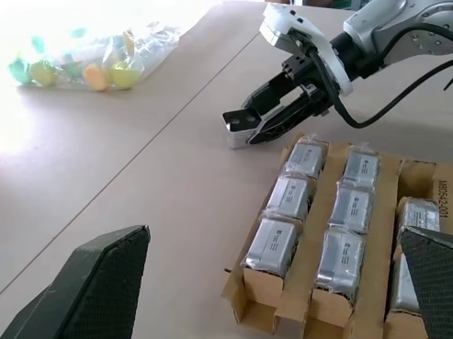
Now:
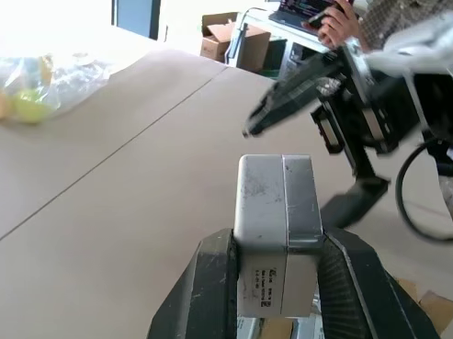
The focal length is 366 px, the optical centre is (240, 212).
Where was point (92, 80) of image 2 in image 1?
[165, 44]
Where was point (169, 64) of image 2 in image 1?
[230, 16]
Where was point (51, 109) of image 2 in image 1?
[138, 73]
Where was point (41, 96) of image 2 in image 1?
[130, 64]
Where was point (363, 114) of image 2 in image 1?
moved
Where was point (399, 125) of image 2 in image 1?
moved
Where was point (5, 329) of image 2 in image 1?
[133, 223]
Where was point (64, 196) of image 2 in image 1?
[158, 137]
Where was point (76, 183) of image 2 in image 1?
[165, 127]
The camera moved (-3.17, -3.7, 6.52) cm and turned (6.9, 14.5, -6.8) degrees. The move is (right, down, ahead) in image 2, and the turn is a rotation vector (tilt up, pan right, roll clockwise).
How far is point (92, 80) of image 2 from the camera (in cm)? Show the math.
Match in image 1: (165, 44)
Lens distortion: small
Without the rotation = (165, 44) rotated by (-6.9, -14.5, 6.8) degrees = (87, 71)
Parallax in y = 71 - 80 = -9 px, too small to triangulate
Estimated depth ≈ 44.6 cm
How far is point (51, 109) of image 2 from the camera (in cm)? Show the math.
Match in image 1: (138, 73)
Lens distortion: small
Without the rotation = (138, 73) rotated by (-6.9, -14.5, 6.8) degrees = (52, 93)
Parallax in y = 93 - 109 = -16 px
Pixels from centre = 93 - 212 = -119 px
Depth = (focal length · move down - pixels from centre · move ahead) / parallax = (366 · (-3.7) - (-119) · 6.52) / (-16) = (-1354.2 - (-775.88)) / (-16) = -578.32 / (-16) = 36.1 cm
